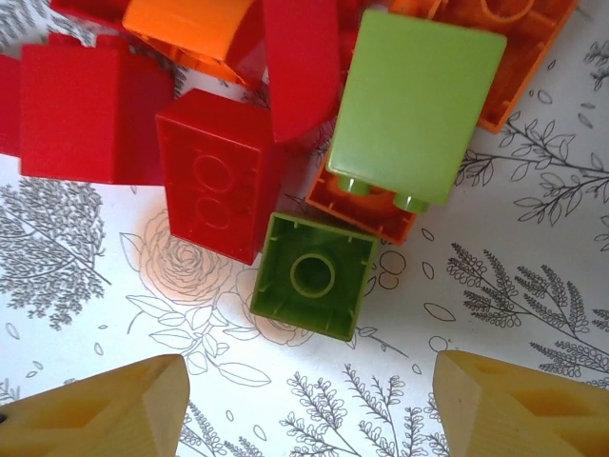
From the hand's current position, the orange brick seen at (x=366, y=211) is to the right.
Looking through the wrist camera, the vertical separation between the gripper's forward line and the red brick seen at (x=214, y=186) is 4 cm up.
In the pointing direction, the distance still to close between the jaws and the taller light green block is 2 cm.
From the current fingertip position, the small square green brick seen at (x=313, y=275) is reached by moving 0 cm right, 1 cm up and 3 cm forward.
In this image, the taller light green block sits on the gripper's right.
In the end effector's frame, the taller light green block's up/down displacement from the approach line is 6 cm up.
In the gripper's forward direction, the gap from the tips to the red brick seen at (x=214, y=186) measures 4 cm.
